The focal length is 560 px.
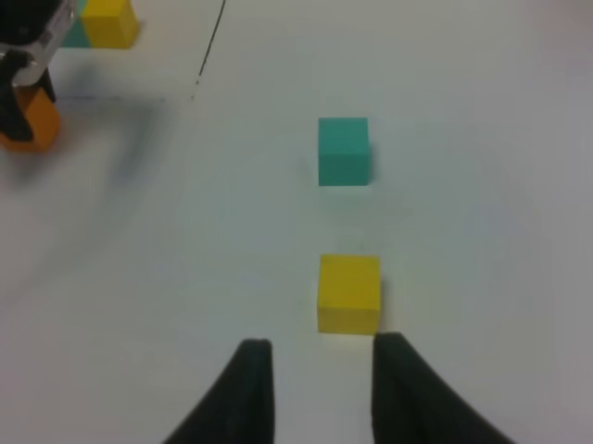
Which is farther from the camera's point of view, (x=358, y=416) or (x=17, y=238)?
(x=17, y=238)

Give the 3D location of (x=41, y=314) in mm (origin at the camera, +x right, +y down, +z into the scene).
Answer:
(-168, 59, 374)

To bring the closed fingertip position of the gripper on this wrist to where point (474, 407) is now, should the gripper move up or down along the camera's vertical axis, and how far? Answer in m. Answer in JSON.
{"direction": "down", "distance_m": 0.075}

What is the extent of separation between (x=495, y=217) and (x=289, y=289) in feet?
0.53

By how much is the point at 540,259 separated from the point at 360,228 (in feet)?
0.41

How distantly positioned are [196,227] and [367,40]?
0.27m

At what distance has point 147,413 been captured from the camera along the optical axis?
1.081 feet

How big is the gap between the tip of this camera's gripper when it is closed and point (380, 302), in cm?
22.4

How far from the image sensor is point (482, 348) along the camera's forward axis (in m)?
0.35

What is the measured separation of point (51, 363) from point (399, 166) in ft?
0.94

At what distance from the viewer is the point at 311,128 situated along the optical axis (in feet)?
1.56

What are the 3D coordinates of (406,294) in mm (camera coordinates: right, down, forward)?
(75, 46, 373)

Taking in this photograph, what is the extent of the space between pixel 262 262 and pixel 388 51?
0.874ft

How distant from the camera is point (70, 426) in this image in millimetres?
327

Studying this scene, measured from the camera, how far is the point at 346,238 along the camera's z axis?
1.325ft

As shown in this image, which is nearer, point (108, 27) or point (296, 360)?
point (296, 360)

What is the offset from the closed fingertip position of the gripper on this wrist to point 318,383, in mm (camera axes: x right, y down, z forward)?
(10, 64, 217)

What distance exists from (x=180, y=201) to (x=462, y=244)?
0.21 m

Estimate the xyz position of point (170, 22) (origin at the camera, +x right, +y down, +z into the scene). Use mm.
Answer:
(-129, -210, 581)

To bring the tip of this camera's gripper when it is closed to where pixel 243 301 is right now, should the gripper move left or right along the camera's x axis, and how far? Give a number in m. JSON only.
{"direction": "left", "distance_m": 0.039}

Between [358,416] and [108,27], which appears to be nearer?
[358,416]

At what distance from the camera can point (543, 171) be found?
1.431 feet

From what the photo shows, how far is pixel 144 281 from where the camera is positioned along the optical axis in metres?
0.39

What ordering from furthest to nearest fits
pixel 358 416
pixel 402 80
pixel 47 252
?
1. pixel 402 80
2. pixel 47 252
3. pixel 358 416

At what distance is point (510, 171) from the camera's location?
438 mm

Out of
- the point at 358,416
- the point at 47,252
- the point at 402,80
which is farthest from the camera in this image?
the point at 402,80

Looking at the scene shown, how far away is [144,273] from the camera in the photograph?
15.40 inches
